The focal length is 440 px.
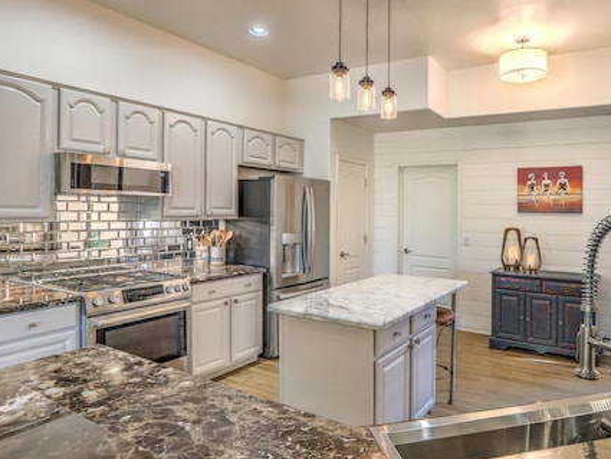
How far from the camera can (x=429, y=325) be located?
2840mm

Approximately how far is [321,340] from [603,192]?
3.49 meters

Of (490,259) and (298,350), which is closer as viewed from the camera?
(298,350)

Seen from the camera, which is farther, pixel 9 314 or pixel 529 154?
pixel 529 154

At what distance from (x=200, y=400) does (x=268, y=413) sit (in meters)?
0.19

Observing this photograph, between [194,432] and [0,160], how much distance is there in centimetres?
249

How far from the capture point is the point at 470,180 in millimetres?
4849

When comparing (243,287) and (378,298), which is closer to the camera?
(378,298)

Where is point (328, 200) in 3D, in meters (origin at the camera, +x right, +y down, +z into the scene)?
(0.26, -0.31, 4.64)

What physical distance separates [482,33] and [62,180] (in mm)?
3318

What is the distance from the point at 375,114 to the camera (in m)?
4.31

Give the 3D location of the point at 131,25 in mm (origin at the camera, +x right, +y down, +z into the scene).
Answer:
(-1349, -1607, 3536)

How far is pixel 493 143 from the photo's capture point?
15.4 feet

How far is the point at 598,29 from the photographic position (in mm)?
3255

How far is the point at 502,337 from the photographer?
428cm

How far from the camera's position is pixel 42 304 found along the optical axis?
2.61 m

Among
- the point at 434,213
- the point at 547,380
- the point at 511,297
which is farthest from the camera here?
the point at 434,213

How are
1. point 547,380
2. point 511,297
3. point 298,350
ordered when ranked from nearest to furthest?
1. point 298,350
2. point 547,380
3. point 511,297

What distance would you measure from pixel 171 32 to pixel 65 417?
11.8 feet

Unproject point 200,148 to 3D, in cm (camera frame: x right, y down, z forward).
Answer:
(-90, -71, 391)

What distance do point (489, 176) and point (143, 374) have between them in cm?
434

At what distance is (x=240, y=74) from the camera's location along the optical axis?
14.6ft

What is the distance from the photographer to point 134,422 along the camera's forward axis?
3.52ft
